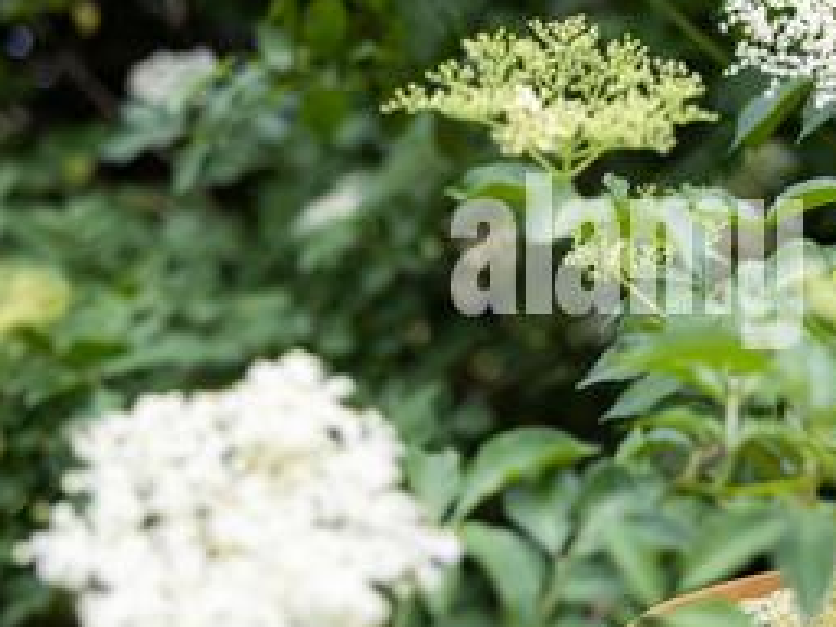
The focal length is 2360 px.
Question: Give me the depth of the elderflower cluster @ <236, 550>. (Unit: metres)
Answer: 0.99

